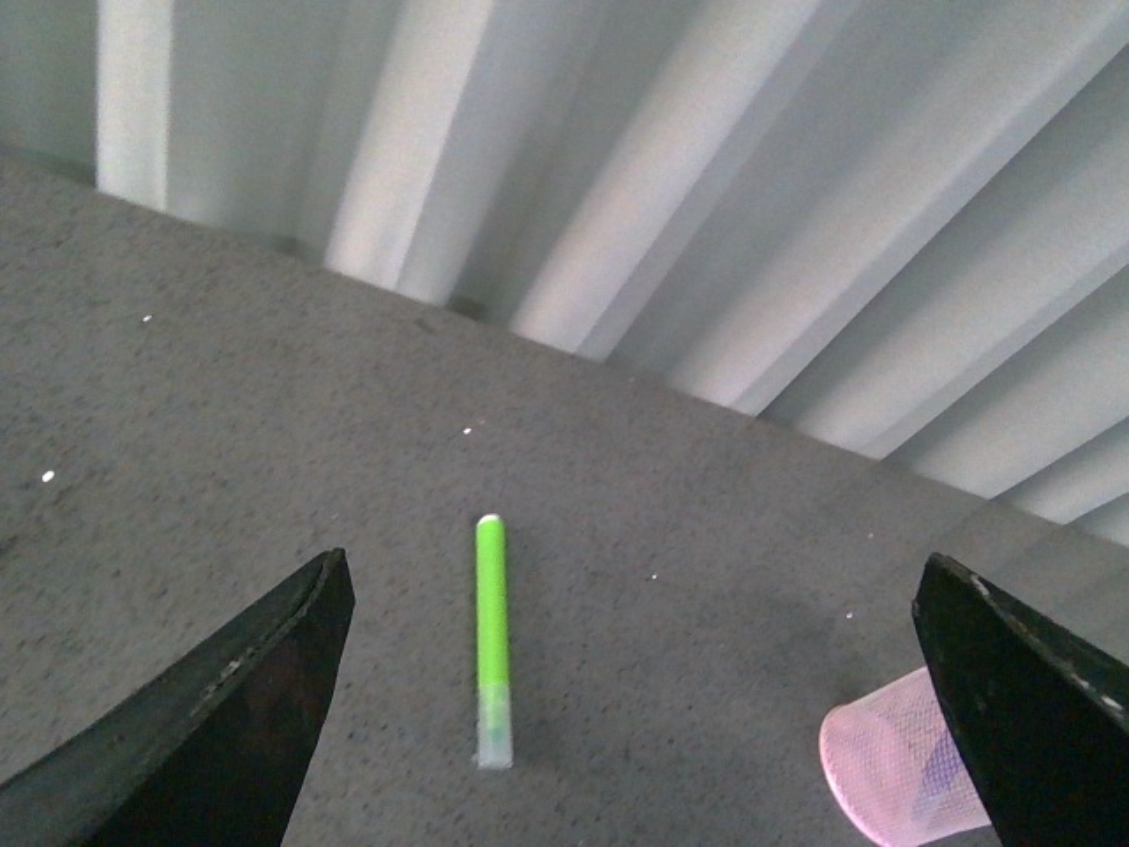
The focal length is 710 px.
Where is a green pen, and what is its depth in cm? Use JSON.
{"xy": [496, 740], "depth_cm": 31.9}
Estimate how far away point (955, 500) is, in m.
0.72
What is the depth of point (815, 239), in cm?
52.2
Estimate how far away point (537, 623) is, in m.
0.38
